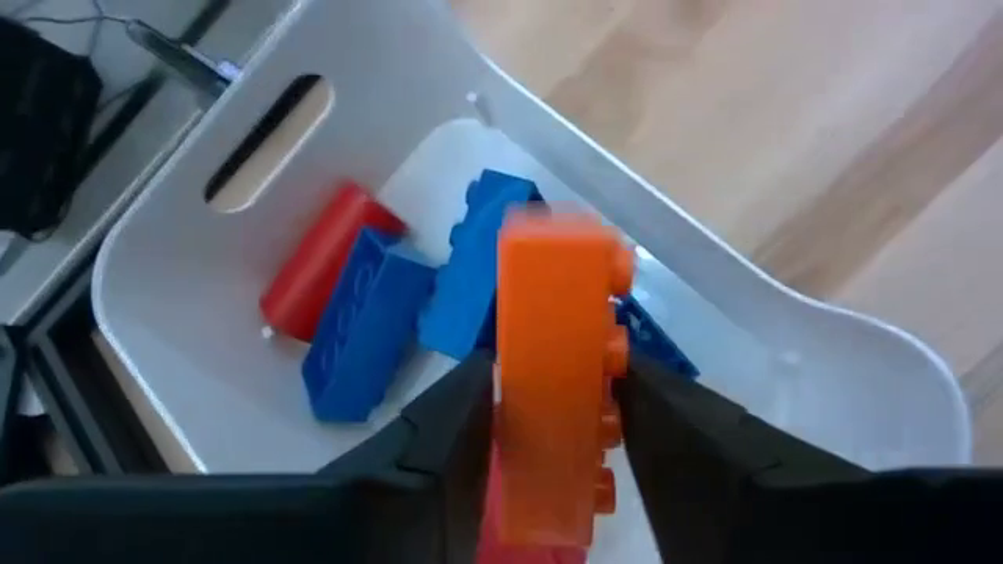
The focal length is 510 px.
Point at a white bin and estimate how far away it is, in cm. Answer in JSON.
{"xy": [737, 306], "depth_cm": 17.5}
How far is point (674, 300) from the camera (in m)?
0.184
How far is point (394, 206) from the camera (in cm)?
21.9
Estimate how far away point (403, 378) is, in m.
0.197
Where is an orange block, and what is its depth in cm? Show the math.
Location: (552, 376)
Edges: (495, 384), (611, 392)
Size in pixels = √((611 − 495)² + (392 − 384)²) = 116 px
Physical size ≈ 2.2 cm
Depth = focal length × physical size / size in pixels = 510 × 2.2 / 116 = 9.7 cm
